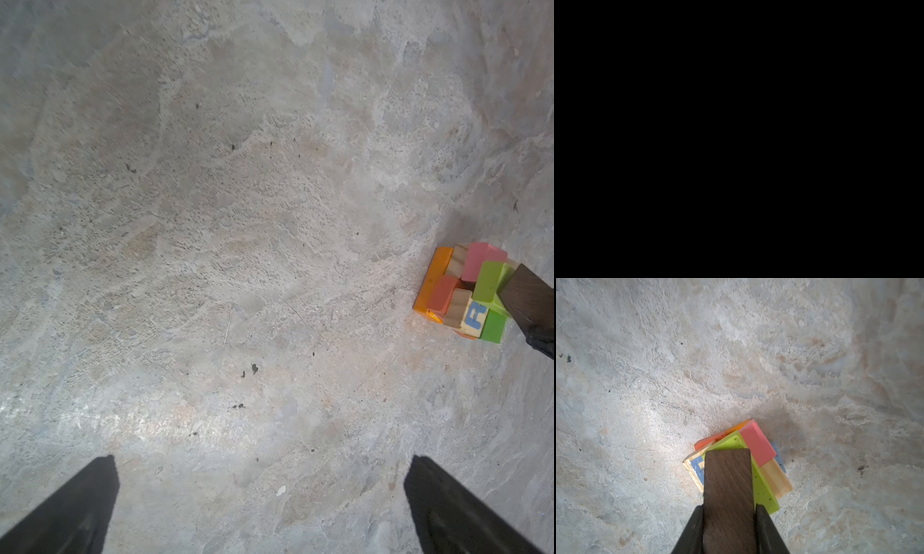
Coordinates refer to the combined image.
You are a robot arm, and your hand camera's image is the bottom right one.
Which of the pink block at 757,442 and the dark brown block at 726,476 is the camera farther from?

the pink block

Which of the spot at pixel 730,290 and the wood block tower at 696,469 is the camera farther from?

the spot at pixel 730,290

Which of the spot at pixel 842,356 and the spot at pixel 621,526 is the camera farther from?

the spot at pixel 621,526

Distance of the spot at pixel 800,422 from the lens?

16.1 centimeters

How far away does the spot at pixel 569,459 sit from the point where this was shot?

16.7 centimeters

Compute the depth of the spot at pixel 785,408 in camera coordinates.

15.9 centimeters

